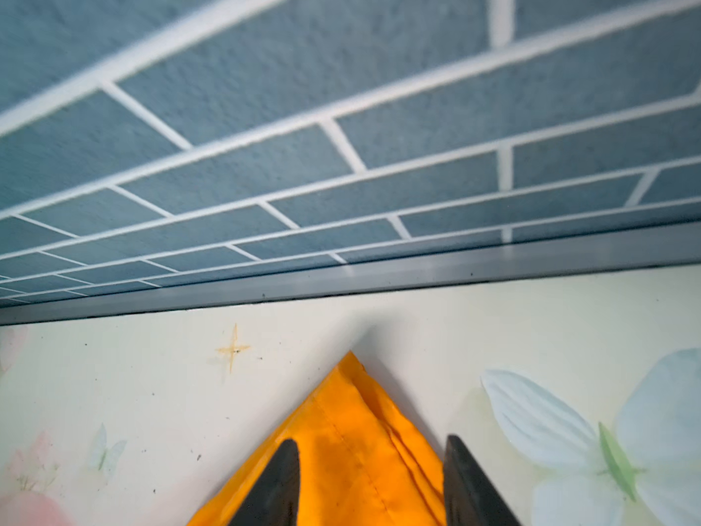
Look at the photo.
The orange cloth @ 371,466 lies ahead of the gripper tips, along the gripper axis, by 0.060 metres.
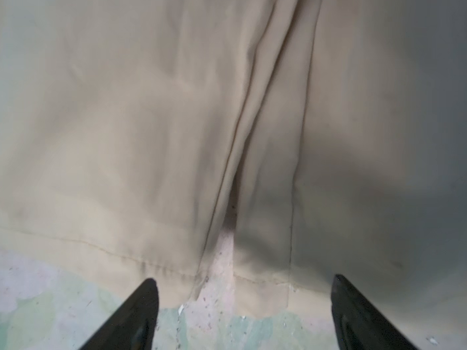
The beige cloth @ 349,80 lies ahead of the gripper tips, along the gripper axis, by 0.053 metres.
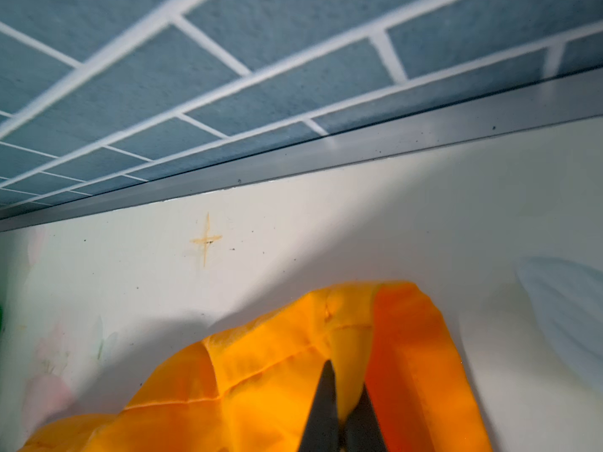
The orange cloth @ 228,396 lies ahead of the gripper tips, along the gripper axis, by 0.033 metres.
